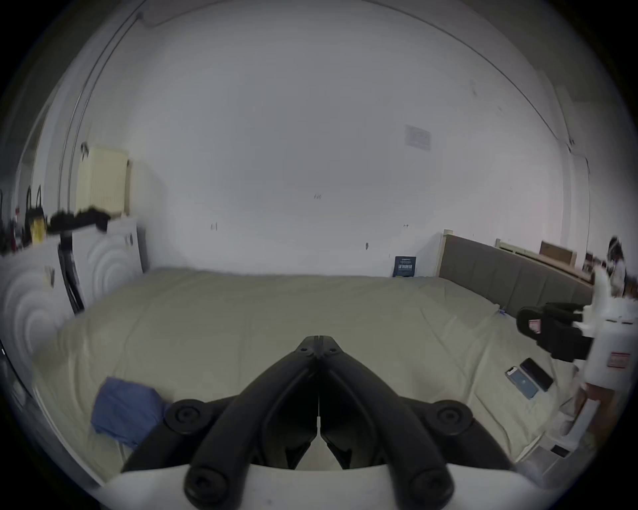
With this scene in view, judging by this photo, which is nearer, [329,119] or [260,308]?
[260,308]

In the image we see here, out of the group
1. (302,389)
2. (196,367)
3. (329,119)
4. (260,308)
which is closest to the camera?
(302,389)

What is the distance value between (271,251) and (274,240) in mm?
68

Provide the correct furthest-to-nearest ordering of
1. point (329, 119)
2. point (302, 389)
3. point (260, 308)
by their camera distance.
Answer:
point (329, 119) > point (260, 308) > point (302, 389)

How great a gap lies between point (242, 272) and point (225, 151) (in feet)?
2.541

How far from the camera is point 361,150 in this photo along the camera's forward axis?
1.044m

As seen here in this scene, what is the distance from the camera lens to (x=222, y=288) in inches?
35.91

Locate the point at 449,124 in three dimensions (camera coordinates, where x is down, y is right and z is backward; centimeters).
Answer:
(-105.8, 104.8, -103.1)

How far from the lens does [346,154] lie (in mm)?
1043

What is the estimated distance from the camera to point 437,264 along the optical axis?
4.037ft

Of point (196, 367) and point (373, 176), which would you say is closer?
point (196, 367)

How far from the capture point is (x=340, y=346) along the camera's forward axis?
0.544 meters

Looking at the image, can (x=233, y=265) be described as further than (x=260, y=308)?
Yes

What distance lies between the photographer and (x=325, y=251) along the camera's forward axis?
1.164 meters

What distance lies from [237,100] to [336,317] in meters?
1.399

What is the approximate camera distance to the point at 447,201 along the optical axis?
1.174 m

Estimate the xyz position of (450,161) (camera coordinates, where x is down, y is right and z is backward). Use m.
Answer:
(-0.725, 1.007, -1.105)

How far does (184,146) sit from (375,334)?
150.4 centimetres

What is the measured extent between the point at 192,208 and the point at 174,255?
0.355 meters

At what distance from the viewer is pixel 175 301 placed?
69.8 cm

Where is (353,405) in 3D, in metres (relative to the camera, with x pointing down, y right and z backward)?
(0.058, 0.013, -0.057)

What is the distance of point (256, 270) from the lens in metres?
1.145

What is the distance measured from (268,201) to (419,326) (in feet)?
3.289
